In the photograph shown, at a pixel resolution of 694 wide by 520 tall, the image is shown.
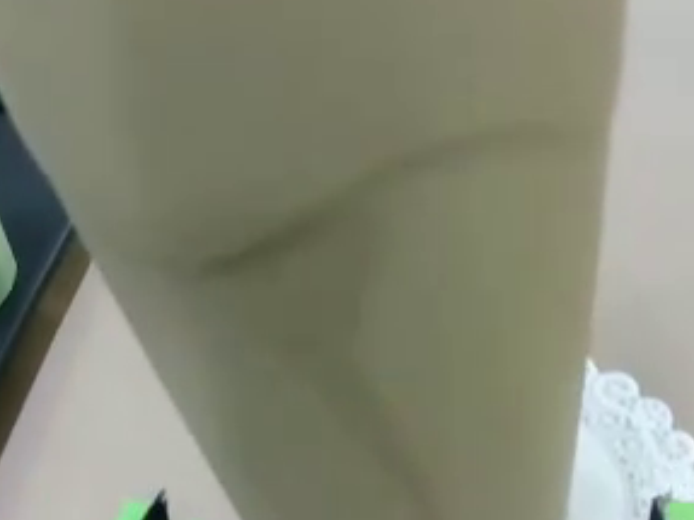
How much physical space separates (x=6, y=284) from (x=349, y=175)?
22.3 centimetres

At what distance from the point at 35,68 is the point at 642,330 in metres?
0.178

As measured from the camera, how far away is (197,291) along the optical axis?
0.316ft

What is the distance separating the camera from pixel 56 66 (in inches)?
3.10

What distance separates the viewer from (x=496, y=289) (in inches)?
3.92

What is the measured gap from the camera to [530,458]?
12.7 centimetres

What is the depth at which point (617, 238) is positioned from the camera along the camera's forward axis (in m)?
0.248

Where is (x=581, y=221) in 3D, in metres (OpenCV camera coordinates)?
(0.029, -0.005, 0.104)

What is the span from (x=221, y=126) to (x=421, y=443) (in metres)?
0.055

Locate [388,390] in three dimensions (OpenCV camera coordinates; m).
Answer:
(0.005, 0.016, 0.105)

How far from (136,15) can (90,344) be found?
19.6 centimetres

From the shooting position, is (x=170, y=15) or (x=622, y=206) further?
(x=622, y=206)

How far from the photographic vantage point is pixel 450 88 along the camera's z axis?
8.0cm

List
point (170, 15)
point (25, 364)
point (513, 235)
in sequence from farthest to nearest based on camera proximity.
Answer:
point (25, 364)
point (513, 235)
point (170, 15)

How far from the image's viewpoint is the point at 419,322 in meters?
0.099

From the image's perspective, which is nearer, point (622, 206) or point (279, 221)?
point (279, 221)

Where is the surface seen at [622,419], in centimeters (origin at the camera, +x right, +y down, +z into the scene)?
(6.5, 3.8, 19.6)

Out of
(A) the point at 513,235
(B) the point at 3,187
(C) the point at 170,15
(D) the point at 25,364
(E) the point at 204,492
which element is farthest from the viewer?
(B) the point at 3,187

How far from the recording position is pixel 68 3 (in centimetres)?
7.3

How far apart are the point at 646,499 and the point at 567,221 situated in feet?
0.339

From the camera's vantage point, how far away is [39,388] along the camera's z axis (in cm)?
24.1

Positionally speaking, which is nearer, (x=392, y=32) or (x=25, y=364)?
(x=392, y=32)
